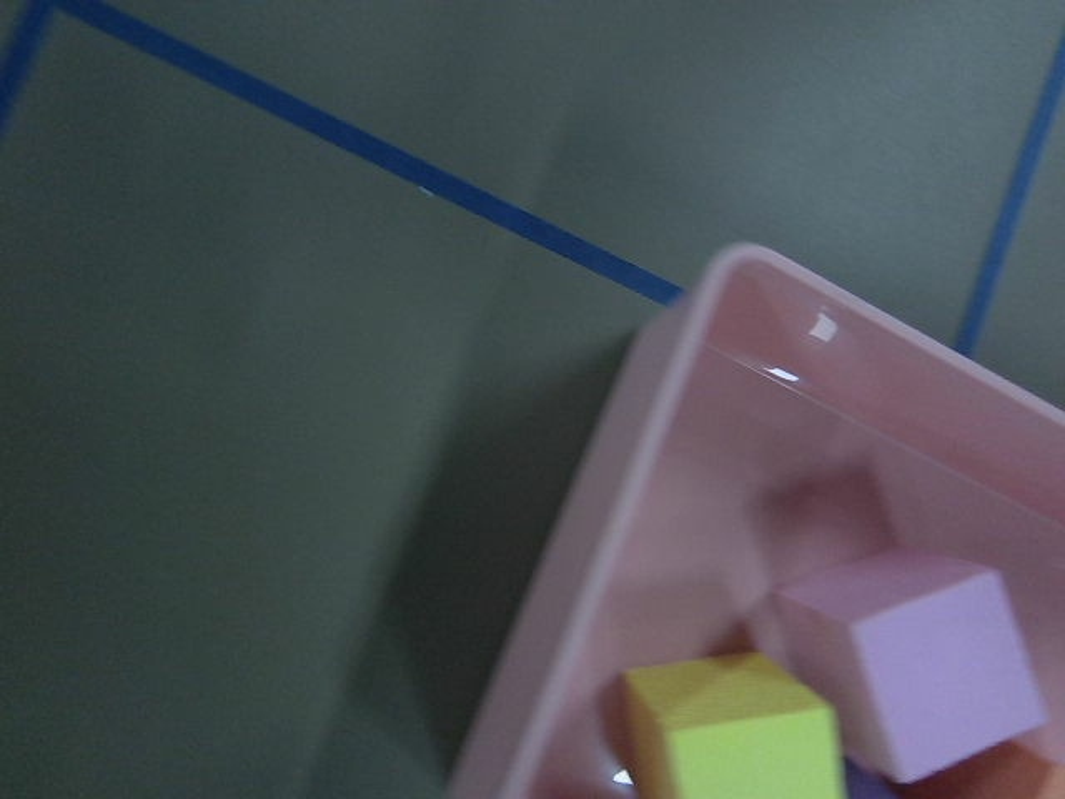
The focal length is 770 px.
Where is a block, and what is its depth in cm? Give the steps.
Pixel: (726, 728)
Opposite edges: (629, 726), (836, 726)
Span in the image = 836 - 629 = 207 px
Actual span ≈ 7.9 cm
Depth = focal length × actual span / span in the image = 770 × 7.9 / 207 = 29.4 cm
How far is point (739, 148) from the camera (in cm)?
34.3
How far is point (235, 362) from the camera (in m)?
0.32
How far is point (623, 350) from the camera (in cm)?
33.1
